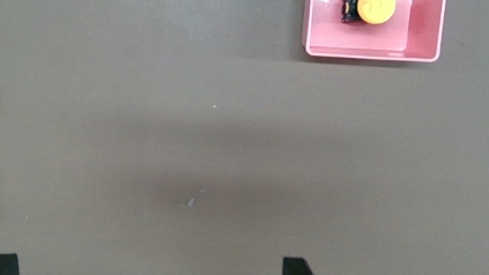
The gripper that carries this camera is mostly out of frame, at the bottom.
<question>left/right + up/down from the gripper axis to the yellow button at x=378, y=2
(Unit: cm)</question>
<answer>Right 21.9 cm / up 13.2 cm</answer>
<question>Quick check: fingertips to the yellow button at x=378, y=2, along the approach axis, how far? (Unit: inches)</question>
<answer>12.7 in</answer>
